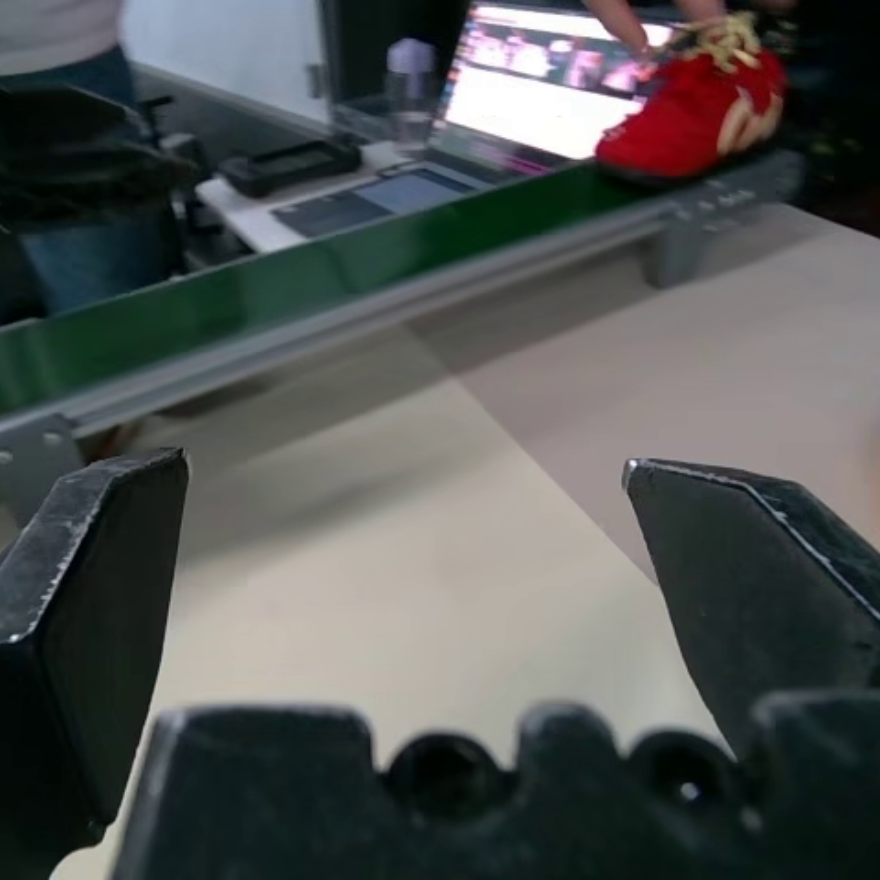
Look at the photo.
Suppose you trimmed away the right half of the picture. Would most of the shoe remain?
no
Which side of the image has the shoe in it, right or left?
right
